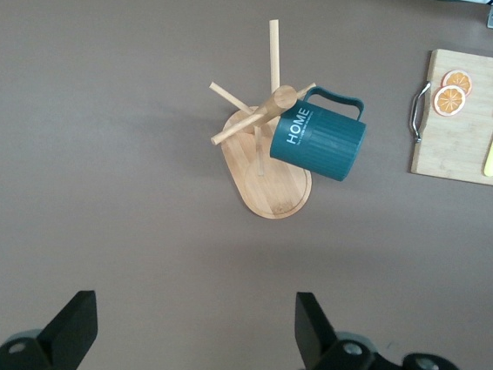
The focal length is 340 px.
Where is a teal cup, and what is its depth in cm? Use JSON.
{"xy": [317, 139], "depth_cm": 39.1}
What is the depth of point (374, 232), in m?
0.664
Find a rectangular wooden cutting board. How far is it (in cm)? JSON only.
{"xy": [451, 151], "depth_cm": 64.6}
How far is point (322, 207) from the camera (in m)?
0.656
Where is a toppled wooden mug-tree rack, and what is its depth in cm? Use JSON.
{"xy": [273, 187], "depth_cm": 63.7}
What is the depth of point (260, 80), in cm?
63.5
